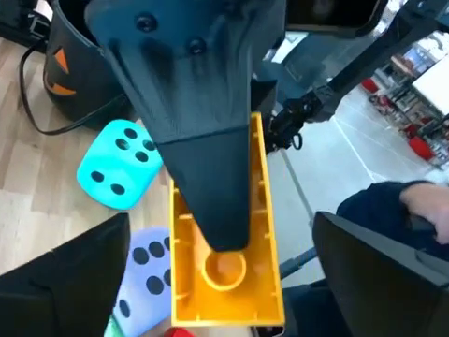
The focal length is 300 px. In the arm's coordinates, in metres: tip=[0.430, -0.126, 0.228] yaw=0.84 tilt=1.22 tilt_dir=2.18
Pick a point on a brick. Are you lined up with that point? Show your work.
Brick: pixel (223, 253)
Going straight down, the gripper lands at: (224, 223)
Offset right in the picture ≈ -0.005 m
Offset up in the picture ≈ -0.015 m
Picture right, in the arm's axes = (cos(yaw), sin(yaw)) = (cos(0.84), sin(0.84)) = (0.667, 0.745)
Picture up, in the arm's axes = (-sin(yaw), cos(yaw)) = (-0.745, 0.667)
Move = offset right × picture right + offset up × picture up = -0.005 × (0.667, 0.745) + (-0.015) × (-0.745, 0.667) = (0.008, -0.014) m
New position = tip + move = (0.430, -0.126) + (0.008, -0.014) = (0.438, -0.140) m
Length of the move = √(0.008² + (-0.014)²) = 0.016 m
Lined up (within 0.02 m)? 0.016 < 0.02, so yes
